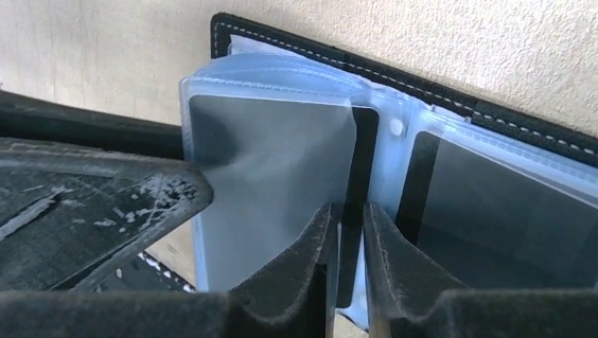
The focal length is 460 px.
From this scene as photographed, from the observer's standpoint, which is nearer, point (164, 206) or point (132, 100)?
point (164, 206)

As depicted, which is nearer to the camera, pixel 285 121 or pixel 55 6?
pixel 285 121

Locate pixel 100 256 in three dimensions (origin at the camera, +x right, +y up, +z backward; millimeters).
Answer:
(-50, -23, -125)

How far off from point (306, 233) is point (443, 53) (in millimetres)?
58

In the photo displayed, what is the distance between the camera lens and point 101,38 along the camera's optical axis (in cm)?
23.2

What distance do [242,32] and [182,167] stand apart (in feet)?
0.197

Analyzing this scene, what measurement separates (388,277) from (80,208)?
0.256 feet

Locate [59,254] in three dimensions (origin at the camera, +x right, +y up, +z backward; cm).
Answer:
(-5.9, -2.1, -12.2)

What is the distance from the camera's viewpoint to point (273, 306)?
0.233 feet

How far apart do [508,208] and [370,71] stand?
0.054 metres

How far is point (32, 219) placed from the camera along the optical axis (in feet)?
0.385

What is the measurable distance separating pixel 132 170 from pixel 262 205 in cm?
4.6

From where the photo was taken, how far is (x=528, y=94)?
105mm

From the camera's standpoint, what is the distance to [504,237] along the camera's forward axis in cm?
11.7

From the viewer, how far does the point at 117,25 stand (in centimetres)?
21.9

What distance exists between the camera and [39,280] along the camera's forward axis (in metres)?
0.123

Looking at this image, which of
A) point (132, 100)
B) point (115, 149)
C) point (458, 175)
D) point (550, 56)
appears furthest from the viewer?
point (132, 100)

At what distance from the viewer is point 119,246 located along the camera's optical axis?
125mm

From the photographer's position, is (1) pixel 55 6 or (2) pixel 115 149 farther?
(1) pixel 55 6

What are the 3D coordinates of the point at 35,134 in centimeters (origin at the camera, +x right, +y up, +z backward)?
(-7.2, 1.0, -13.5)

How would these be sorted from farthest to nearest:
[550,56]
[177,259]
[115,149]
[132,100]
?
1. [177,259]
2. [132,100]
3. [115,149]
4. [550,56]

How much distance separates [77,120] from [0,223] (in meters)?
0.034

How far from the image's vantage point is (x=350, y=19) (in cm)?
13.2
